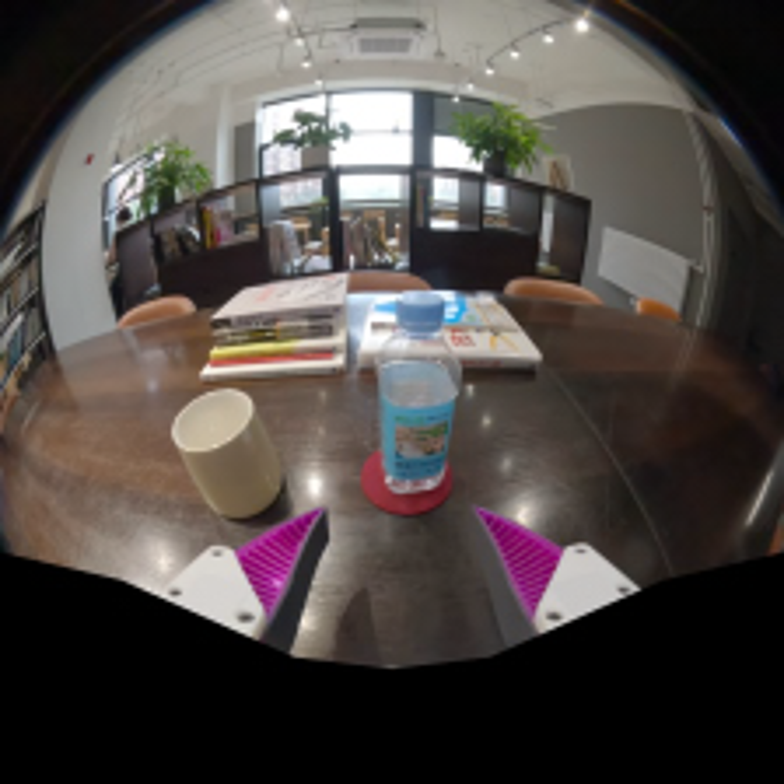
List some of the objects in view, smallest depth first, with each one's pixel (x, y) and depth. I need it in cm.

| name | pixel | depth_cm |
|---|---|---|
| clear plastic water bottle | [418, 369] | 19.8 |
| cream ceramic cup | [222, 439] | 26.5 |
| red round coaster | [372, 477] | 28.6 |
| book | [260, 369] | 42.8 |
| book | [285, 348] | 44.4 |
| book | [281, 330] | 45.4 |
| book | [509, 348] | 45.5 |
| book | [309, 299] | 48.7 |
| book | [460, 309] | 55.5 |
| brown chair | [173, 306] | 75.7 |
| brown chair | [358, 281] | 81.0 |
| brown chair | [523, 285] | 81.9 |

